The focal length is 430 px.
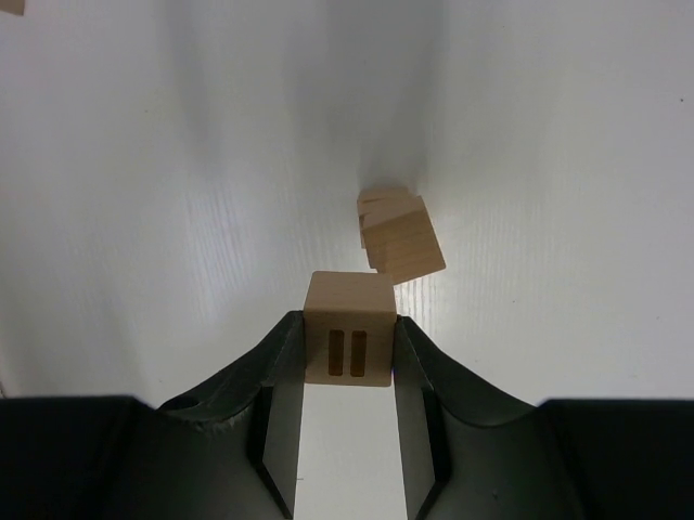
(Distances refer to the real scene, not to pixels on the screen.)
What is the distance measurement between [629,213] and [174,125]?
28.7 cm

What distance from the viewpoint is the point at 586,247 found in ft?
0.88

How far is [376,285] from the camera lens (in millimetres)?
152

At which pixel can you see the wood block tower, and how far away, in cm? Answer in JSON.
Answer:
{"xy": [396, 242], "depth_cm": 18.4}

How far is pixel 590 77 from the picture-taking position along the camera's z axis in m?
0.24

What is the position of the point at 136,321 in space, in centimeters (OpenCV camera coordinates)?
(-16.2, 4.1, 31.4)

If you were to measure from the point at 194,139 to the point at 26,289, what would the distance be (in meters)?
0.18

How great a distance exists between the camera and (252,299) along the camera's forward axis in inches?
11.81

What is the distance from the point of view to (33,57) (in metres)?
0.26

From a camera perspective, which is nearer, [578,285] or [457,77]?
[457,77]

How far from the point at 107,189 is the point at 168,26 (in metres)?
0.11

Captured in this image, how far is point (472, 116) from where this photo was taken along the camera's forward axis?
249 mm

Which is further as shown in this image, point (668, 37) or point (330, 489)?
point (330, 489)

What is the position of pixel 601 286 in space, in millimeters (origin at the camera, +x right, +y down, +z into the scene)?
(161, 14, 277)

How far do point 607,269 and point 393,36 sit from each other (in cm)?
19.6

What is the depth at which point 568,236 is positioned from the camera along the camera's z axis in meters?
0.27

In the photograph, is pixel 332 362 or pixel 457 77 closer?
pixel 332 362

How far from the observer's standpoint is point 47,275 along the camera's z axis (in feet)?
1.01
